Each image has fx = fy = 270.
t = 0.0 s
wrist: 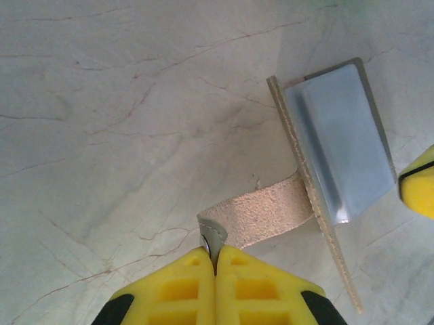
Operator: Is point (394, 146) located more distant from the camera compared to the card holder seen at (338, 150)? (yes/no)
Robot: Yes
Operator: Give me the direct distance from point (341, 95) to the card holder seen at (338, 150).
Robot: The distance is about 3.7cm.
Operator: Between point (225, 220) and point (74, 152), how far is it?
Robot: The distance is about 7.3cm.
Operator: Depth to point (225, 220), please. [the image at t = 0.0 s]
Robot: It's roughly 12.6cm from the lens.
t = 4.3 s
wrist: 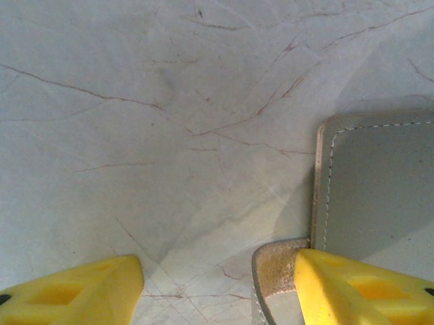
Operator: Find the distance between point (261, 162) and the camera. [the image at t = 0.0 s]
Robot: Point (261, 162) sits about 15.8cm away.
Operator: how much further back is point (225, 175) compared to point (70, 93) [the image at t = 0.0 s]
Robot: My estimate is 3.3cm.
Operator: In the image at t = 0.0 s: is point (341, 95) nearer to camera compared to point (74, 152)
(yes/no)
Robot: No
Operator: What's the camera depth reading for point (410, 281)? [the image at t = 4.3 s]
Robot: Around 6.6cm.
